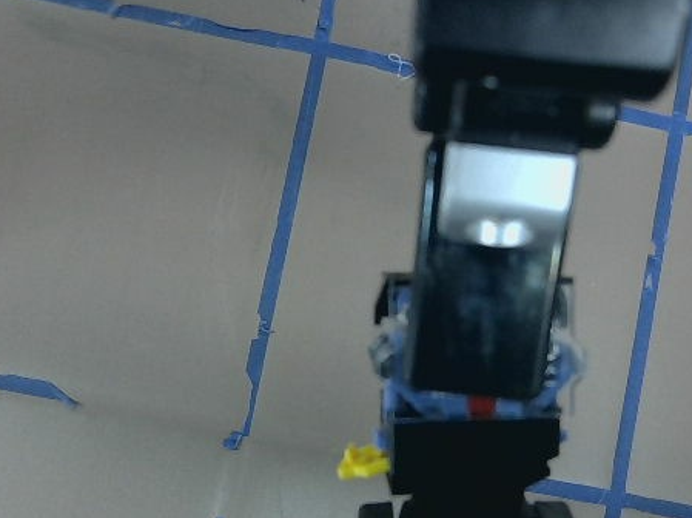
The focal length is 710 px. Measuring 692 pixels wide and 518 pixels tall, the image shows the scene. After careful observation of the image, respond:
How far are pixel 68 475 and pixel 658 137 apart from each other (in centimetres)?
42.7

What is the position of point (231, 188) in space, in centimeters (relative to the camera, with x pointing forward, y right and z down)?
(46.0, -7.1, -4.4)

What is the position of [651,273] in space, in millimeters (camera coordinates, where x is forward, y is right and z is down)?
(447, 197, 9)

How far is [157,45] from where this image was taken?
0.471 m

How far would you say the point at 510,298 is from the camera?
0.343 feet

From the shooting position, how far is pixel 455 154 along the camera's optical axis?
101mm

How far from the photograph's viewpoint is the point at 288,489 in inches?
17.24

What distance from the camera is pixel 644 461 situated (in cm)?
43.3

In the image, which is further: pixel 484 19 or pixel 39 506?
pixel 39 506

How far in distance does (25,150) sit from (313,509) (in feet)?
0.936

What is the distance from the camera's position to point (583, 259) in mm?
449

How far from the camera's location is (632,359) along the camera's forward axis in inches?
17.35

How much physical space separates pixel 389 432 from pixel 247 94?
371 mm

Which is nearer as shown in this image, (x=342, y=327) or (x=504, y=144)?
(x=504, y=144)

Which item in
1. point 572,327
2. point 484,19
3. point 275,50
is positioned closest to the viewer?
point 484,19

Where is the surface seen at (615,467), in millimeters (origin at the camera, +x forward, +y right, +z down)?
(433, 170, 132)

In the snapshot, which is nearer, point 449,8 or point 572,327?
point 449,8

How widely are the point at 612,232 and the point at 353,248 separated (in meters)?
0.167

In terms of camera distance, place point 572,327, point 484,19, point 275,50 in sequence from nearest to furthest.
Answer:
point 484,19 → point 572,327 → point 275,50

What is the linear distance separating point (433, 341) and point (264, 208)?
35.8 centimetres

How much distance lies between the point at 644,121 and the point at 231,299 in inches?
11.42

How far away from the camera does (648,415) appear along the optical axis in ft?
1.432

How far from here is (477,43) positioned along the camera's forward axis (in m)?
0.095
